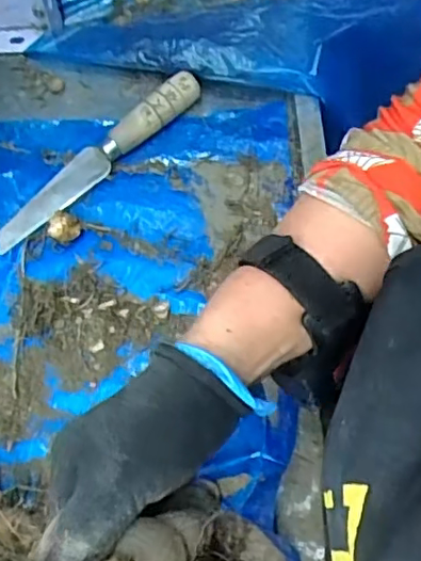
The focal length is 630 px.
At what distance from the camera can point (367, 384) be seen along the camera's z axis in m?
0.234

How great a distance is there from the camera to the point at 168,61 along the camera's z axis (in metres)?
0.529

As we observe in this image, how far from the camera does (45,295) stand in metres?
0.475

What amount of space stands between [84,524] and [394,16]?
0.455m

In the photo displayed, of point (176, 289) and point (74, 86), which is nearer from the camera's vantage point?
point (176, 289)

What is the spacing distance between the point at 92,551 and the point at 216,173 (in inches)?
12.91

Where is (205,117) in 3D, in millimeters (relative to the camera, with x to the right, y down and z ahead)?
(-5, -137, 532)

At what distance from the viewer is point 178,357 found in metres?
0.296

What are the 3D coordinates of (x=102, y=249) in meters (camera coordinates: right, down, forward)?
(-0.085, -0.025, 0.491)

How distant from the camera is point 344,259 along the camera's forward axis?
0.314m

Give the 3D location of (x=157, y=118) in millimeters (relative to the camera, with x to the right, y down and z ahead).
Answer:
(-44, -132, 515)

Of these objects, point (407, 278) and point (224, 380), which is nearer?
point (407, 278)

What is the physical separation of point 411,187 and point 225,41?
0.263 metres

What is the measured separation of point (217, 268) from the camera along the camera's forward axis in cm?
48.3

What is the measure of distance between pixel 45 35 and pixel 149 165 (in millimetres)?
168

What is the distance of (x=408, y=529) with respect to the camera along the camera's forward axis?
17.8 centimetres

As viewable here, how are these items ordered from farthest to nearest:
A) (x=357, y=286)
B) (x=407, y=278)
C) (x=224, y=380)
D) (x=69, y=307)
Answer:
1. (x=69, y=307)
2. (x=357, y=286)
3. (x=224, y=380)
4. (x=407, y=278)

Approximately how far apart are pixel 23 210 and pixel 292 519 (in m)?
0.309

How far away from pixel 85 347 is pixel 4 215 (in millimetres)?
131

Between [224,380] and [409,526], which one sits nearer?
[409,526]

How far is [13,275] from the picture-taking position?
1.588 ft

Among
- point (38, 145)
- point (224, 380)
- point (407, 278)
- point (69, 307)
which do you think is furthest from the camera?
point (38, 145)

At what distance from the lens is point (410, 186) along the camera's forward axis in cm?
31.3
